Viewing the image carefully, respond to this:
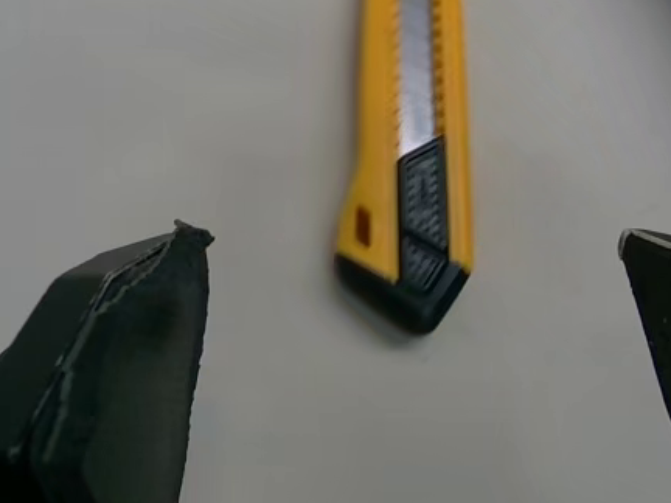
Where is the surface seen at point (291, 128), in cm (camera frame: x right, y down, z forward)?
(-1.2, -3.4, 16.9)

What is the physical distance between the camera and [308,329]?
154mm

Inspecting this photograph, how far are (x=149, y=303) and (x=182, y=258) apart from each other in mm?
15

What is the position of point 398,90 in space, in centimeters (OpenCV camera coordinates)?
(1.7, -4.4, 16.6)

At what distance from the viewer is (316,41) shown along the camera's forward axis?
6.92 inches

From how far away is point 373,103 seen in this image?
0.542ft

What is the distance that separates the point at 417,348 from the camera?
15.2 centimetres

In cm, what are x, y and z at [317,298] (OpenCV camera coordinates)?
(-0.4, 1.2, 15.6)

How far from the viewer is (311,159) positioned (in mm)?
166

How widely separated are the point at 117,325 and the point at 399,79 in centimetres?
12.1

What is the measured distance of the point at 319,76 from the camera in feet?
0.566

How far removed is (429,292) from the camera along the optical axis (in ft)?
0.489

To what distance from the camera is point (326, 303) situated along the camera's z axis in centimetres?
15.5

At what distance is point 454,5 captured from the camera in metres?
0.172

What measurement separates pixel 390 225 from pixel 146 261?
8.6 centimetres

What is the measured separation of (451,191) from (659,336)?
75 millimetres

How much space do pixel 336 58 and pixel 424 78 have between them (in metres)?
0.026

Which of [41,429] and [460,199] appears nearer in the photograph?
[41,429]

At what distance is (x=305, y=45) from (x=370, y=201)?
0.172ft
